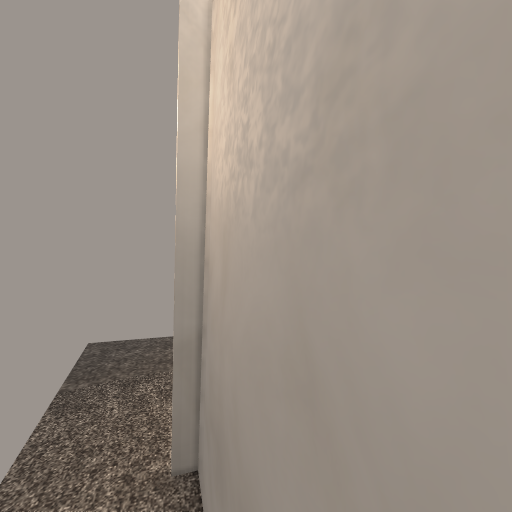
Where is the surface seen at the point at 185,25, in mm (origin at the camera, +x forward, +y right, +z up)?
(1007, -266, 871)

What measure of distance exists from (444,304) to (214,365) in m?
0.839

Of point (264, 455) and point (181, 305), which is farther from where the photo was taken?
point (181, 305)

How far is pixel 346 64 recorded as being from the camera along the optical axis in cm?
25.2

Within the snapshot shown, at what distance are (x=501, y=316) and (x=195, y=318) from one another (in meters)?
1.126

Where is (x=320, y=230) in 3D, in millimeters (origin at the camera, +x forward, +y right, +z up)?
(291, 70, 28)

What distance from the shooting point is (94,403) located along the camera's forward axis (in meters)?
1.672

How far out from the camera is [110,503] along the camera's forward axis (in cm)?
109.4

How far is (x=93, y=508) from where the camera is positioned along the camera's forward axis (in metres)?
1.072

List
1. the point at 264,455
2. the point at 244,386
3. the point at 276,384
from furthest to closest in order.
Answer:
1. the point at 244,386
2. the point at 264,455
3. the point at 276,384

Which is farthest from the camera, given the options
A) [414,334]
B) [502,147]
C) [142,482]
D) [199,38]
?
[142,482]

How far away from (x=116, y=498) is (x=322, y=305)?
1427mm

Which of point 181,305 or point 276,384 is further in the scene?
point 181,305

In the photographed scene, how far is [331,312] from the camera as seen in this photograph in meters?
0.270

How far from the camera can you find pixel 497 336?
0.136 meters

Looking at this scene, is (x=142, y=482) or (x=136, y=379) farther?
(x=136, y=379)

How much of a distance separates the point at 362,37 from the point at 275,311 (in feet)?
1.087

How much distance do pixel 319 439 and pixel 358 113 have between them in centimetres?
32.9

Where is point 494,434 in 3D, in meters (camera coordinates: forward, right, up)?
(0.136, 0.122, -0.091)

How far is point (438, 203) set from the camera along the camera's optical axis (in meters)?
0.166

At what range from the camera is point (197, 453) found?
1248 mm

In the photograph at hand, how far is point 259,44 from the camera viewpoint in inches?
19.39

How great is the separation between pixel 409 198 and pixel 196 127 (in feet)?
3.468
